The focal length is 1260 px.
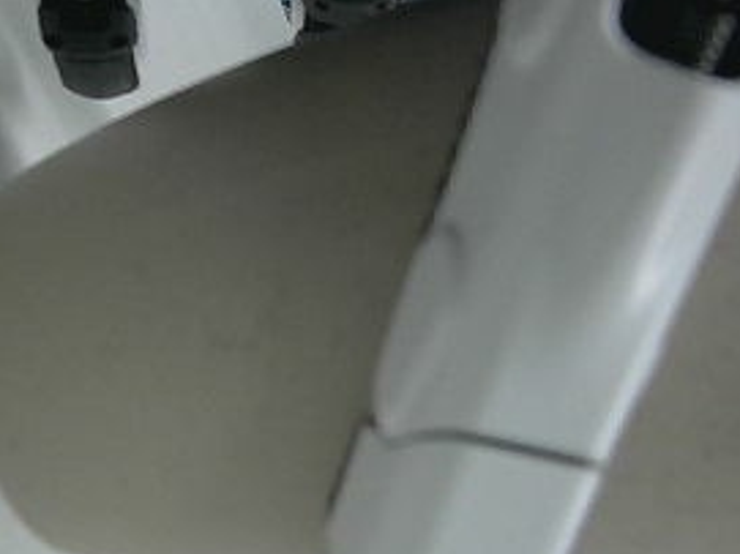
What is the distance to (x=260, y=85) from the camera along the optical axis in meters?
0.127

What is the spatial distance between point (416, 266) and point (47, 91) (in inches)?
7.88

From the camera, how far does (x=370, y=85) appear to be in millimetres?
120

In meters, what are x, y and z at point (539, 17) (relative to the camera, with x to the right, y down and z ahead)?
(0.010, -0.016, 0.080)

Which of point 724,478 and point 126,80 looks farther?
point 126,80

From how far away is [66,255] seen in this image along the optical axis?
0.412 ft

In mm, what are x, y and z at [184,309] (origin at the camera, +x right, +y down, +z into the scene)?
(-18, 3, 119)

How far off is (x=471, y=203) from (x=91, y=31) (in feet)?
0.314

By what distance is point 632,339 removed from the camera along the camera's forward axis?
0.276ft

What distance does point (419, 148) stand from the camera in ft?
0.376

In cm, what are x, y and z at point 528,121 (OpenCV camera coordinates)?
(1.0, -1.0, 8.1)

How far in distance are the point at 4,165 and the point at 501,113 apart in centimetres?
17.8

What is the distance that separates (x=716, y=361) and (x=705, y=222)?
1.02 inches

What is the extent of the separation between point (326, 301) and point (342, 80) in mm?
22

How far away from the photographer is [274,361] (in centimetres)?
11.6

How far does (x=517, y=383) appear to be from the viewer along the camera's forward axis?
3.36 inches

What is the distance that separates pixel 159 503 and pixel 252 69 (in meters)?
0.045

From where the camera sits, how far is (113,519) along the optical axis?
0.424 ft

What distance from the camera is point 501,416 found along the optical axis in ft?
0.283
